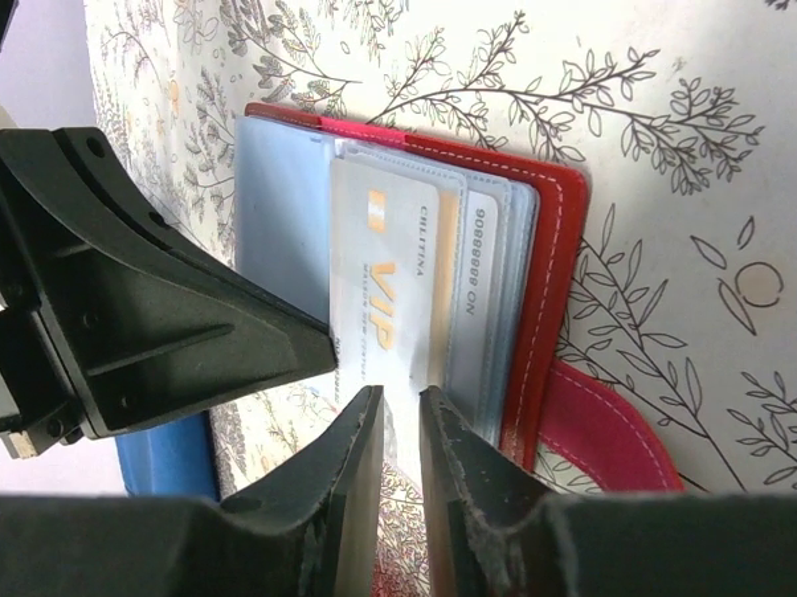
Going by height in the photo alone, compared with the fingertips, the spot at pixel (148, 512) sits lower.
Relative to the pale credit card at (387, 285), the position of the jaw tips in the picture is lower.
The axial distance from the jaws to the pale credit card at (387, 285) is 3.1 cm.
